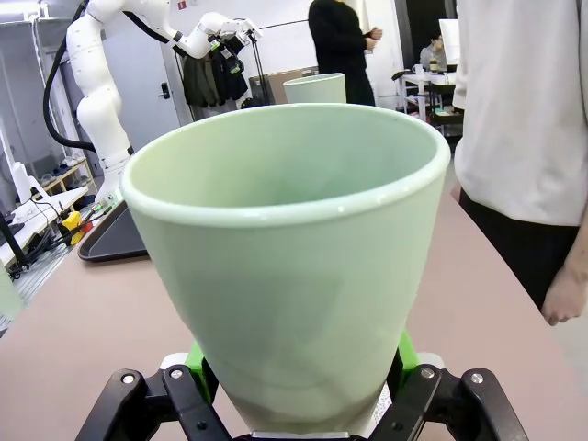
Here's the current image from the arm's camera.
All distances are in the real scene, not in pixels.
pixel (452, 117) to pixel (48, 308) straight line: 120.9 inches
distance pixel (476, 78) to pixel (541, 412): 20.5 inches
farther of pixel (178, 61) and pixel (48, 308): pixel (178, 61)
